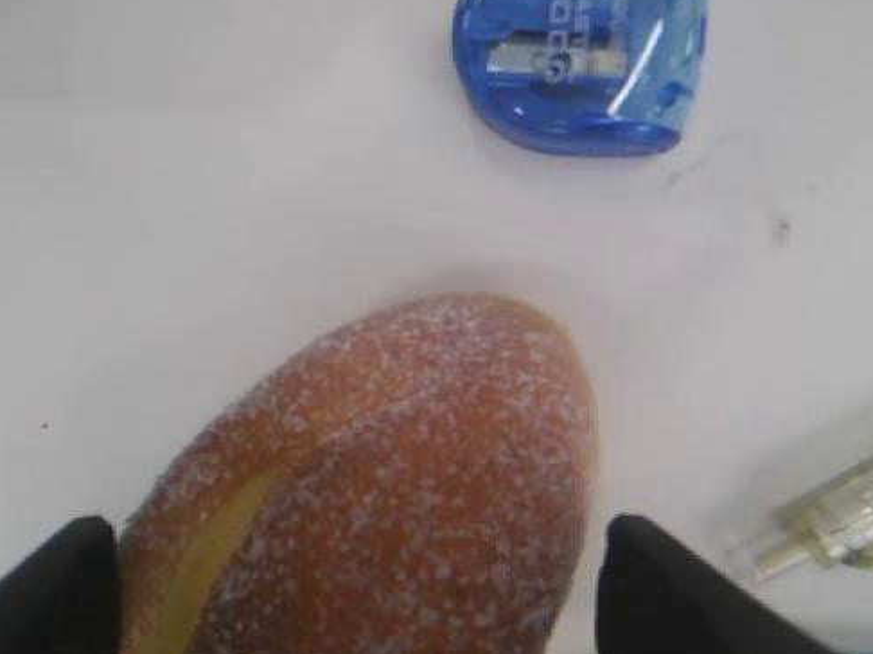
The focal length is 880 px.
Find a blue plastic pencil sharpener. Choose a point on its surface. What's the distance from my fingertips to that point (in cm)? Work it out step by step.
Where the fingertips would meet: at (360, 581), depth ≈ 12.0 cm
Blue plastic pencil sharpener: at (584, 45), depth ≈ 13.7 cm
Ahead = object depth - fingertip depth = 13.7 - 12.0 = 1.7 cm
Right of the fingertips ≈ 3.5 cm
Down from the fingertips ≈ -7.8 cm
Total distance = √(ahead² + right² + down²) = √(1.7² + 3.5² + (-7.8)²) = 8.7 cm
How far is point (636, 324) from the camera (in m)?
0.156
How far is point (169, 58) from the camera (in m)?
0.173
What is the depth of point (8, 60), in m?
0.181
